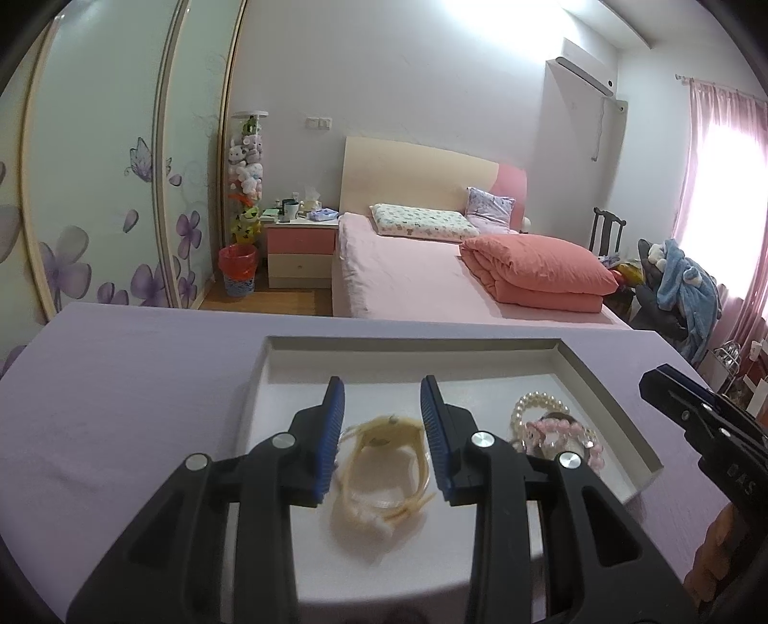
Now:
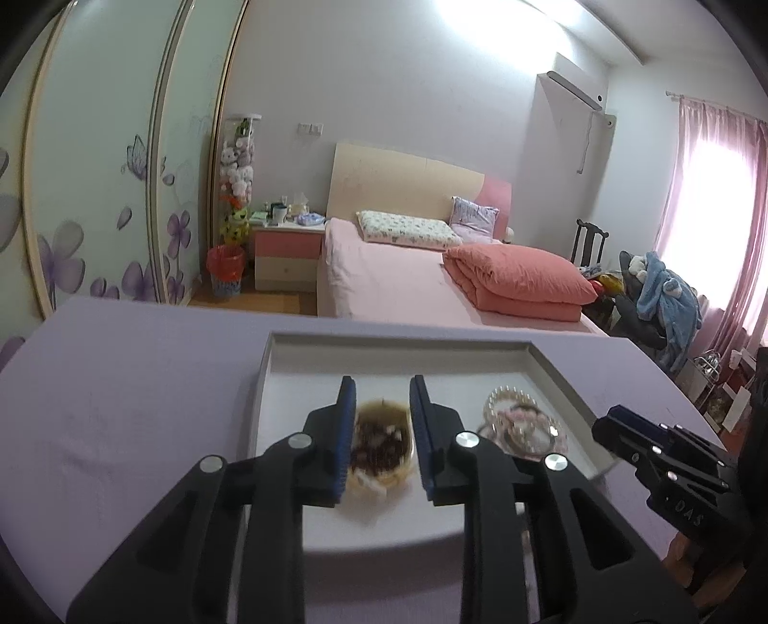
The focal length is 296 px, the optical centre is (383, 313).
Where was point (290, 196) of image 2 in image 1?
[301, 192]
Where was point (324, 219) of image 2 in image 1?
[337, 213]
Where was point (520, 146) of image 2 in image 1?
[533, 134]
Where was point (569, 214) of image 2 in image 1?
[585, 203]
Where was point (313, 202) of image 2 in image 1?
[325, 197]
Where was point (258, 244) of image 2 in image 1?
[270, 241]
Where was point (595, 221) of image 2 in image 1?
[612, 208]
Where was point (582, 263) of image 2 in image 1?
[600, 252]
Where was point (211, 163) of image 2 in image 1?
[219, 162]
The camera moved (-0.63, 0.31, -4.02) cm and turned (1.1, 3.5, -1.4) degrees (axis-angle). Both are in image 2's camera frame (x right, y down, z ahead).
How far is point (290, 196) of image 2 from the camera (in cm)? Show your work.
In image 1: (301, 192)
Lens distortion: too large to triangulate
Depth ≈ 193.4 cm
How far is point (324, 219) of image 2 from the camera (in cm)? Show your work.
In image 1: (337, 213)
Lens distortion: small
Without the rotation = (337, 213) rotated by (-1.1, -3.5, 1.4) degrees = (321, 217)
Parallax in x = 321 - 324 = -3 px, too small to triangulate
Depth ≈ 195.0 cm
